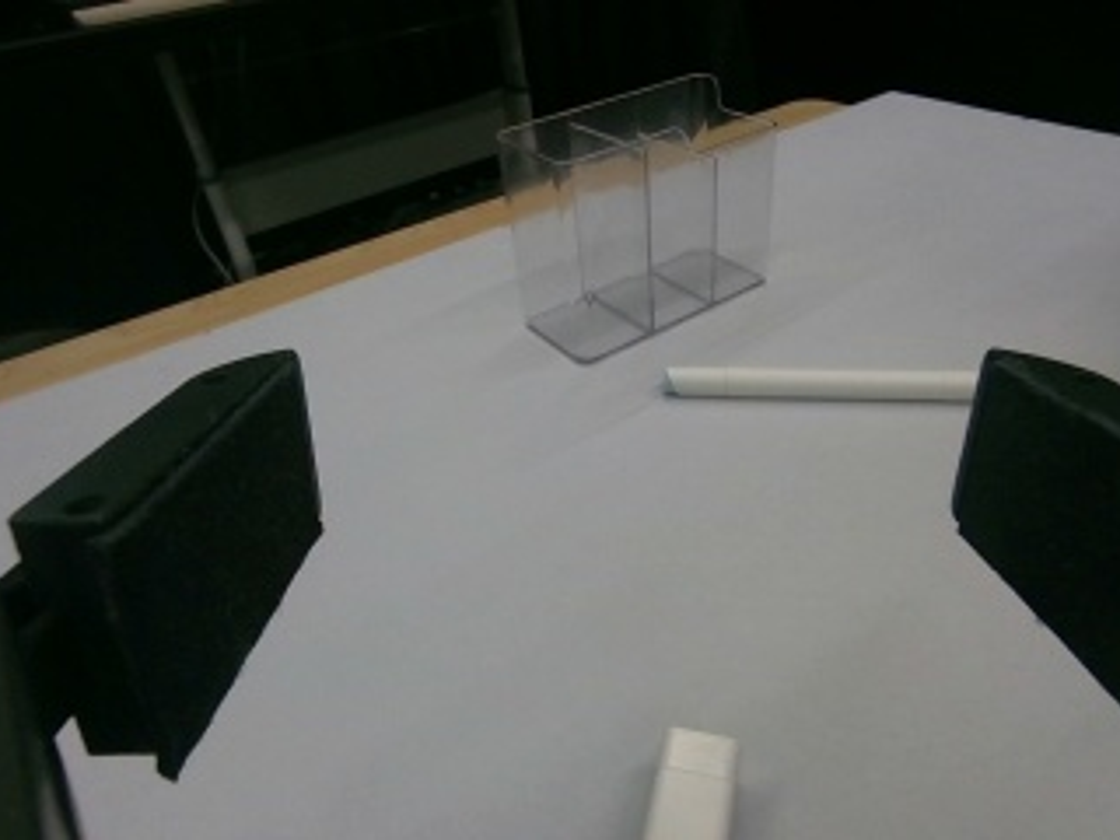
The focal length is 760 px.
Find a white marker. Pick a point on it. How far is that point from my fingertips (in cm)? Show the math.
Where the fingertips would meet: at (652, 433), depth ~ 11.2 cm
White marker: at (694, 810), depth ~ 18.0 cm
Forward = object depth - fingertip depth = 18.0 - 11.2 = 6.8 cm
Right of the fingertips ~ 1.6 cm
Down from the fingertips ~ 9.1 cm
Total distance = sqrt(forward**2 + right**2 + down**2) = sqrt(6.8**2 + 1.6**2 + 9.1**2) = 11.5 cm
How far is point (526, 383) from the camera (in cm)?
36.8
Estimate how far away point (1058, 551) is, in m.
0.079
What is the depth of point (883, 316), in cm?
38.5
